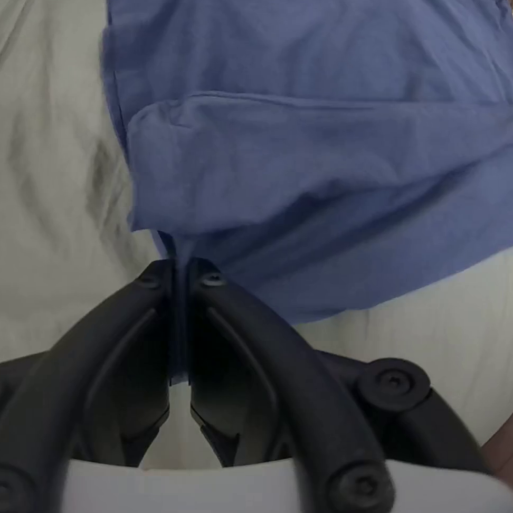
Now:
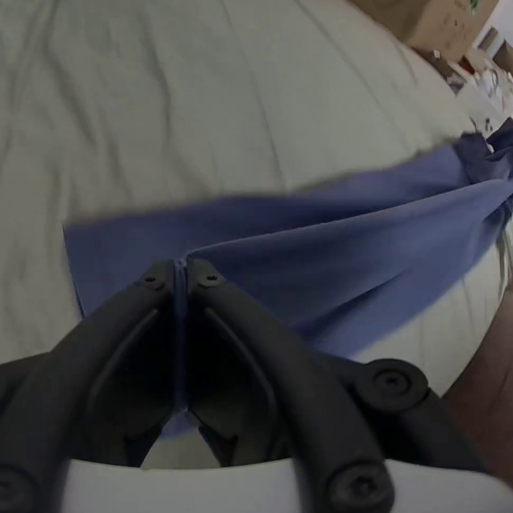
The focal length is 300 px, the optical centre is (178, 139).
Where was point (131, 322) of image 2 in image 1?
on the gripper
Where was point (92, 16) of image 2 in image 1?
out of view
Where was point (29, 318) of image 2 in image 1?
out of view
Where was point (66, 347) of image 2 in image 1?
on the gripper
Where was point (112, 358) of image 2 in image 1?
on the gripper
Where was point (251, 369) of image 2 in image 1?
on the gripper
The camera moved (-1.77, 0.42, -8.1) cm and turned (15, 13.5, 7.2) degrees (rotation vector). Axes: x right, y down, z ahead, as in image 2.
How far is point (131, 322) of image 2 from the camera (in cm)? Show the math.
In image 1: it moves with the camera, so can't triangulate
Depth by eye: about 6.9 cm
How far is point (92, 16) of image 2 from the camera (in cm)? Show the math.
In image 1: out of view, so can't triangulate
Depth by eye: about 39.1 cm
